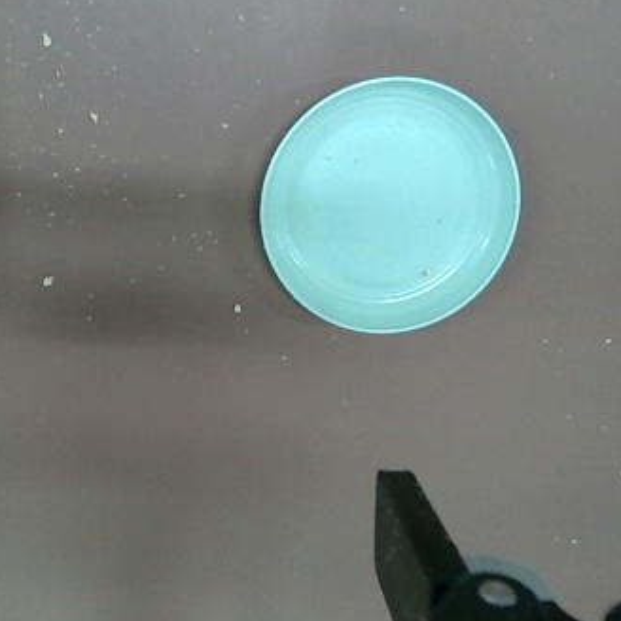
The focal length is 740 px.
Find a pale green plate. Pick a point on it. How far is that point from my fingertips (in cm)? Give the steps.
Where the fingertips would meet: pixel (162, 486), depth ~ 16.4 cm
Pale green plate: pixel (389, 192), depth ~ 57.0 cm
Forward = object depth - fingertip depth = 57.0 - 16.4 = 40.6 cm
Right of the fingertips ~ 15.0 cm
Down from the fingertips ~ -7.5 cm
Total distance = sqrt(forward**2 + right**2 + down**2) = sqrt(40.6**2 + 15.0**2 + (-7.5)**2) = 43.9 cm
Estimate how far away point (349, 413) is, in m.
0.614
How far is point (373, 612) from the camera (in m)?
0.658
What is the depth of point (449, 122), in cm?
55.5
